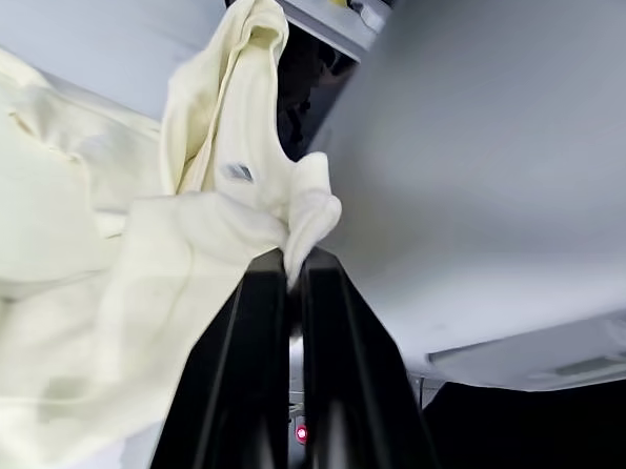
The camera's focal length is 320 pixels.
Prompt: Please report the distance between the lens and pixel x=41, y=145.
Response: 9.0 in, roughly.

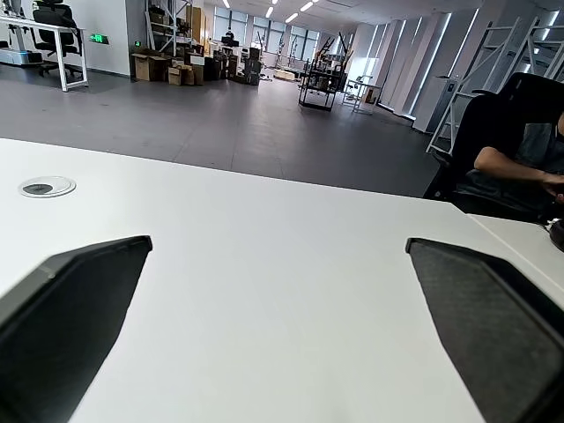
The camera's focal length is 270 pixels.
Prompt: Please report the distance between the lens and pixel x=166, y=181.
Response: 16.7 in, roughly.

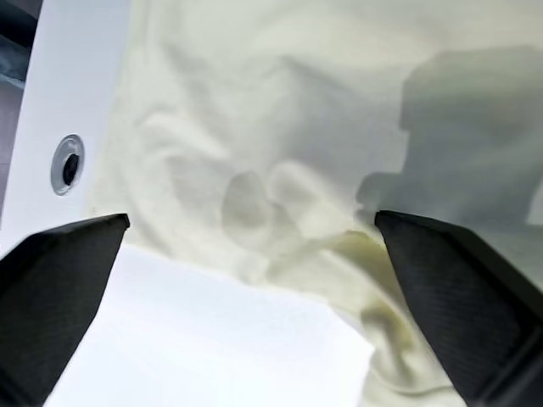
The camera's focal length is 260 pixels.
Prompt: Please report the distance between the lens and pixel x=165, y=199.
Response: 7.0 in, roughly.

